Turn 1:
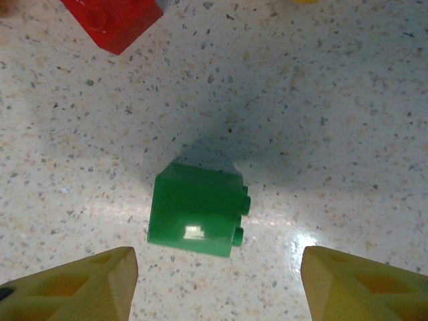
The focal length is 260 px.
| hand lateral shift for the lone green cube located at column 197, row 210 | 0.9 centimeters to the left |
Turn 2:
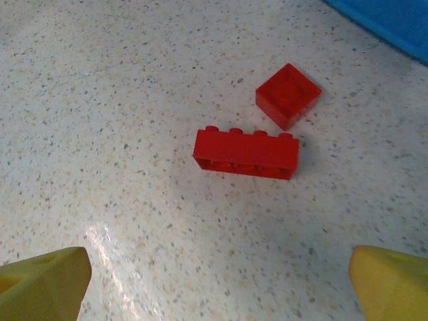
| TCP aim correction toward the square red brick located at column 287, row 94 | 4.7 centimeters to the right / 3.5 centimeters up |
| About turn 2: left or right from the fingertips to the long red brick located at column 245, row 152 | right |
